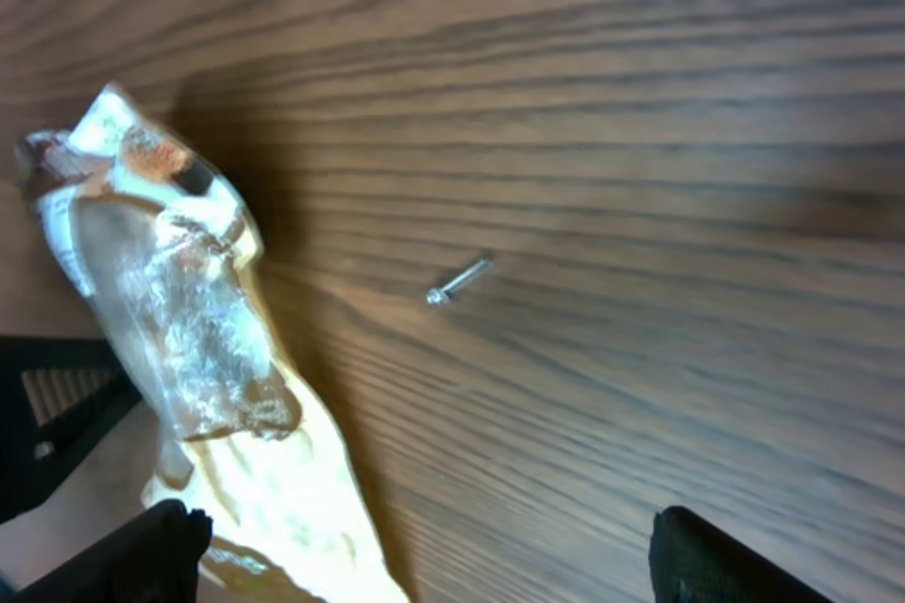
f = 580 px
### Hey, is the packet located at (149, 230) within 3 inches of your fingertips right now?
Nope.

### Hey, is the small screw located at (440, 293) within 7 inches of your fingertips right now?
Yep.

